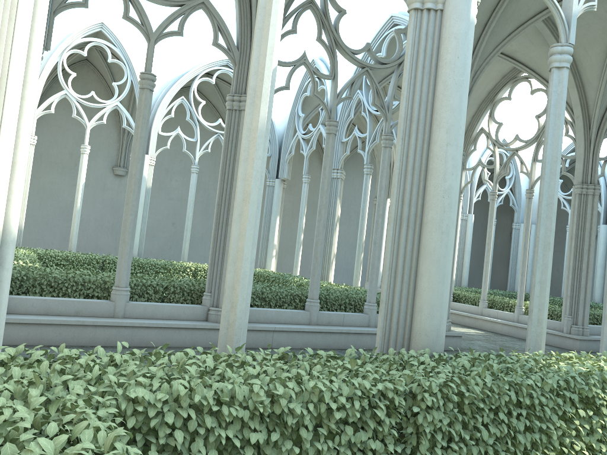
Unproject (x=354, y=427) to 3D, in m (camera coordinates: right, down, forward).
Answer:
(0.30, 1.18, 3.11)

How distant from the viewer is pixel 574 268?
42.4 feet

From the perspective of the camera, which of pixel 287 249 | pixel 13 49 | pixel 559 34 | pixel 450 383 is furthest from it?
pixel 287 249

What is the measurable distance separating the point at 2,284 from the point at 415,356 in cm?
289

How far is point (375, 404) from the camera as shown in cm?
308

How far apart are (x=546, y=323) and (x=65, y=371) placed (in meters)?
4.51

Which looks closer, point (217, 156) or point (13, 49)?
point (13, 49)

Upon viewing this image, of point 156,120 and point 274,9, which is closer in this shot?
point 274,9

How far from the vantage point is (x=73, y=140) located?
1912cm

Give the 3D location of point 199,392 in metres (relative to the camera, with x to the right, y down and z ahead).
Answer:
(-0.50, 0.80, 2.55)

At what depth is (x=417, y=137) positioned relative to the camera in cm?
451

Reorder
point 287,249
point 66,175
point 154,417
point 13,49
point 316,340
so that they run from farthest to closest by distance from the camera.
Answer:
1. point 287,249
2. point 66,175
3. point 316,340
4. point 13,49
5. point 154,417

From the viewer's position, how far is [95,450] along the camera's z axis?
5.96 ft

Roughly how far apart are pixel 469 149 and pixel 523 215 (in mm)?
9468

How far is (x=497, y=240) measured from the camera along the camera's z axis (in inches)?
1166

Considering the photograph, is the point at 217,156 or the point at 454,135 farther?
the point at 217,156

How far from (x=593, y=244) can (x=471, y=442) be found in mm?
11208

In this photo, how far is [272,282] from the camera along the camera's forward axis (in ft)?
50.3

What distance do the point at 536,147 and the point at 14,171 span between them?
14281 mm

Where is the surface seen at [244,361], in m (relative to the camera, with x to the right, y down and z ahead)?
(-0.36, 0.83, 3.23)

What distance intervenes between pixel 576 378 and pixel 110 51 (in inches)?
669

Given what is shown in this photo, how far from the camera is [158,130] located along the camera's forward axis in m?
16.4

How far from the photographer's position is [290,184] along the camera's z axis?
76.7 ft
